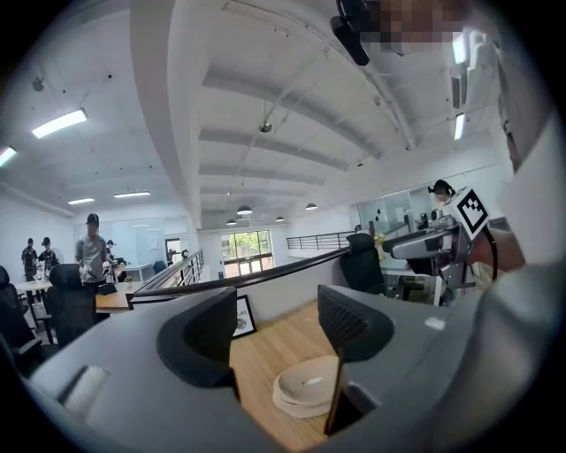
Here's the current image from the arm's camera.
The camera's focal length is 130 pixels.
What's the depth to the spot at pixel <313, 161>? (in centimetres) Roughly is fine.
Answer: Roughly 439 centimetres.
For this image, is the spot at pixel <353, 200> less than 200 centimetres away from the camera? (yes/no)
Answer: no
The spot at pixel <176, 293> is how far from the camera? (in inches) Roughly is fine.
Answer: Its depth is about 21 inches.
